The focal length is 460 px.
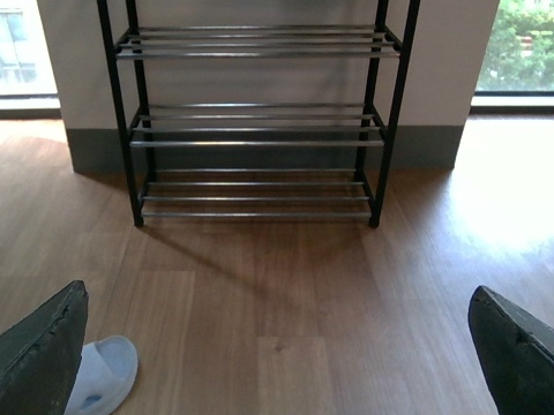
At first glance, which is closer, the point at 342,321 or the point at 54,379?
the point at 54,379

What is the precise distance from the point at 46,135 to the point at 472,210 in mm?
1160

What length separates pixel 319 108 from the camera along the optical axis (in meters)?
1.072

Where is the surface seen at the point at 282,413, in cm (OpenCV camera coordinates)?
(0.6, 27.6, 62.3)

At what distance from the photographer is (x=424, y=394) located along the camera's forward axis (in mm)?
657

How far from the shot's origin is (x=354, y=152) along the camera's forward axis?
3.700 feet

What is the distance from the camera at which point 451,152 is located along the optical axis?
116.6 cm

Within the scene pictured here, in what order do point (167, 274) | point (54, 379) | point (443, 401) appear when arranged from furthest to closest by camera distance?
point (167, 274)
point (443, 401)
point (54, 379)

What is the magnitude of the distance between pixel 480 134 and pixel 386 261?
2.317 ft

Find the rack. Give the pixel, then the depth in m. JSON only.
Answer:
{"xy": [259, 40], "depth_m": 0.942}

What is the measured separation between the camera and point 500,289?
32.45 inches

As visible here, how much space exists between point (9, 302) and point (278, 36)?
0.716 m

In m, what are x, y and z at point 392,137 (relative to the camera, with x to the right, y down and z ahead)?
(0.214, -0.131, 0.870)

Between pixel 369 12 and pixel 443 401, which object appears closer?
pixel 443 401

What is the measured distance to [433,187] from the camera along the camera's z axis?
1120 millimetres

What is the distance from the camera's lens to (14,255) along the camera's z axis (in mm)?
847

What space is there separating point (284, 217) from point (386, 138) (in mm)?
267

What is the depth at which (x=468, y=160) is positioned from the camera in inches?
48.74
